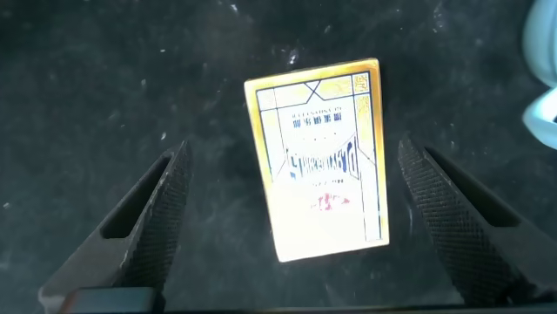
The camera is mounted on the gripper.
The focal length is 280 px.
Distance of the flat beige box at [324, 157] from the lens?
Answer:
~5.5 inches
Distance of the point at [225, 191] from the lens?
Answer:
~6.3 inches
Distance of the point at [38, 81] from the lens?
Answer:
~5.6 inches
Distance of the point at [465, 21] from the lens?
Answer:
~5.5 inches
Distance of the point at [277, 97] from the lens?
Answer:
~5.1 inches
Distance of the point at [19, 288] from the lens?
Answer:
~6.8 inches
